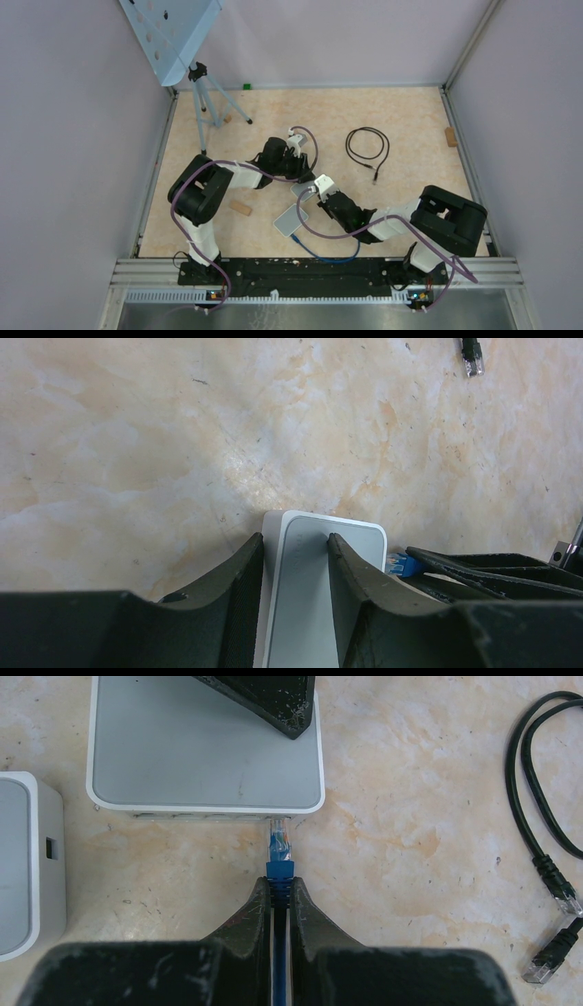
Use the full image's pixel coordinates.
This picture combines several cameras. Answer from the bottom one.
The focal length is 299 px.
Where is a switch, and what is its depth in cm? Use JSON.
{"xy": [205, 745], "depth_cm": 13.4}
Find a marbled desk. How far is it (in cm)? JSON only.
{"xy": [412, 814], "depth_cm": 18.6}
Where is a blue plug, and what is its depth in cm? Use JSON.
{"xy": [279, 841], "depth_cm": 14.4}
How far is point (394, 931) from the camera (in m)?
0.170
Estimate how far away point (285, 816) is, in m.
0.146
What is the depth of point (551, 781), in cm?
22.8
